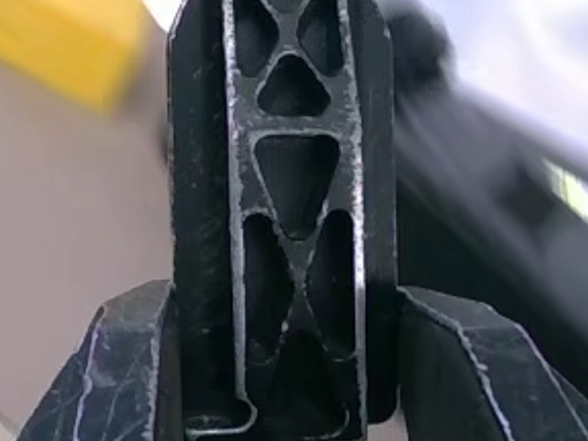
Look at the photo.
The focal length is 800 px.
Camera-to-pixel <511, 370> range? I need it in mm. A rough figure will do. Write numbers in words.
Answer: Seventy-six millimetres
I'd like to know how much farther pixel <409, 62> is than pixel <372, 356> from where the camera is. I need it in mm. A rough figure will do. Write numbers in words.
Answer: Three hundred forty-one millimetres
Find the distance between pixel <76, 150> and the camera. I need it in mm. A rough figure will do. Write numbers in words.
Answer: Four hundred thirteen millimetres
